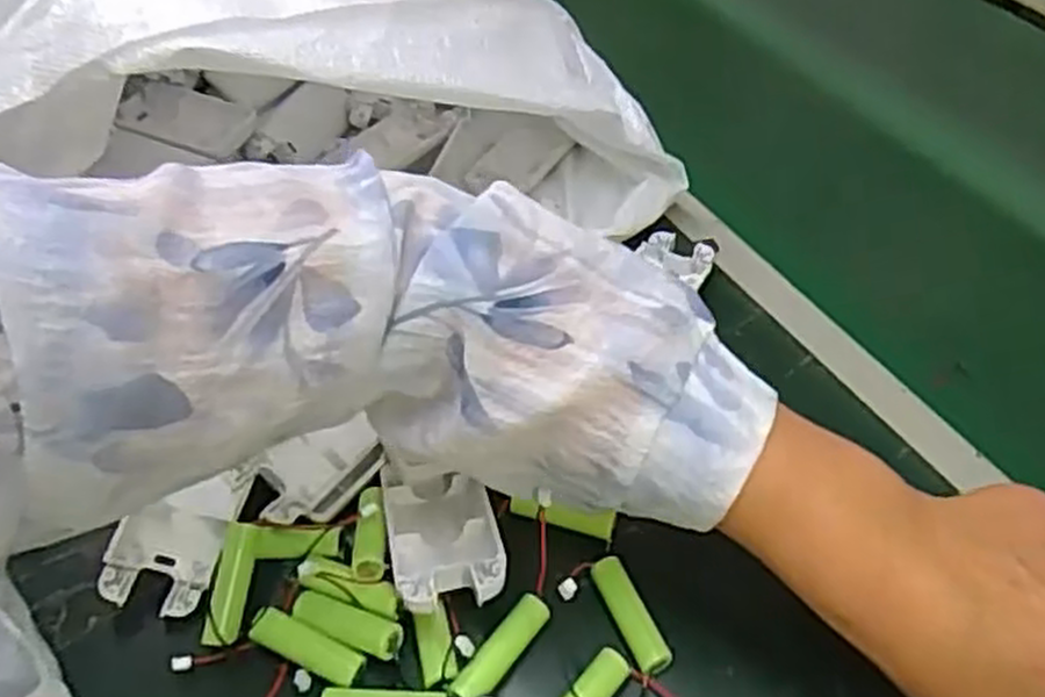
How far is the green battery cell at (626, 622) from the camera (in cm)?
38.8
